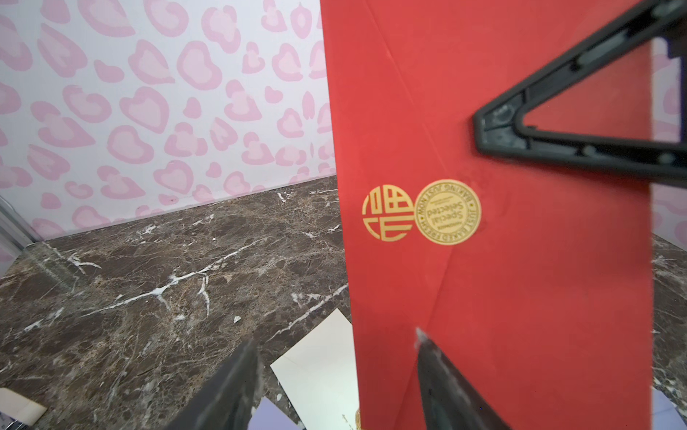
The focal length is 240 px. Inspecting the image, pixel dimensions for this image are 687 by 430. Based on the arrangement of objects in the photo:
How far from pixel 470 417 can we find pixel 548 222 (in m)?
0.063

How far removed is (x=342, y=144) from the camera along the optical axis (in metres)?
0.106

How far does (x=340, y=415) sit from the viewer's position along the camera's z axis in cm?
26.7

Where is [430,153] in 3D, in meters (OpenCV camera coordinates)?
(0.033, -0.022, 0.096)

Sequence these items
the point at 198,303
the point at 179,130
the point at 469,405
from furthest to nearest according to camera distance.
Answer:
the point at 179,130 → the point at 198,303 → the point at 469,405

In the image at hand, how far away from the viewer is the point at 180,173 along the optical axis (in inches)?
19.72

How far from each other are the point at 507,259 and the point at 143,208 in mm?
645

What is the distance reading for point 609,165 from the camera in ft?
0.241

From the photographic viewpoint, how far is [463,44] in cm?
8.9

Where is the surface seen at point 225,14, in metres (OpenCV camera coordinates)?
(-0.195, -0.311, 0.395)

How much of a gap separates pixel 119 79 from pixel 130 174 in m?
0.164

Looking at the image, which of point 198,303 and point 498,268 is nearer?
point 498,268

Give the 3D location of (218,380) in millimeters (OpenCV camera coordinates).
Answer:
(-37, 45, 71)

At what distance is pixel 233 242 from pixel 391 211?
408mm

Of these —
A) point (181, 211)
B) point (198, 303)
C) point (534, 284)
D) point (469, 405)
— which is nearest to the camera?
point (469, 405)

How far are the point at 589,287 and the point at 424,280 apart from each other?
0.052m

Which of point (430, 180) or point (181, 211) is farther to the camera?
point (181, 211)

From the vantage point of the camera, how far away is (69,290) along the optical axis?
0.368 m

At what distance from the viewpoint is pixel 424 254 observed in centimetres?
10.2

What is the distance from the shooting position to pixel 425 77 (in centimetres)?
9.4

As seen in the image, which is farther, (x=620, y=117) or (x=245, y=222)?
(x=245, y=222)

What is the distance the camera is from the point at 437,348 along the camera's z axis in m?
0.089

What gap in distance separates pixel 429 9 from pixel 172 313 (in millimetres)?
428
